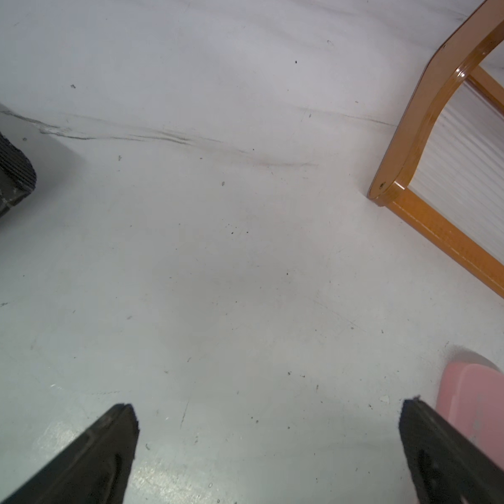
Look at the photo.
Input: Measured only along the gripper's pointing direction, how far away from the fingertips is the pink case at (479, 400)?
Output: 0.102 meters
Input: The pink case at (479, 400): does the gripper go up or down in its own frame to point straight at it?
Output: down
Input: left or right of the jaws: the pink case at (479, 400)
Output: right
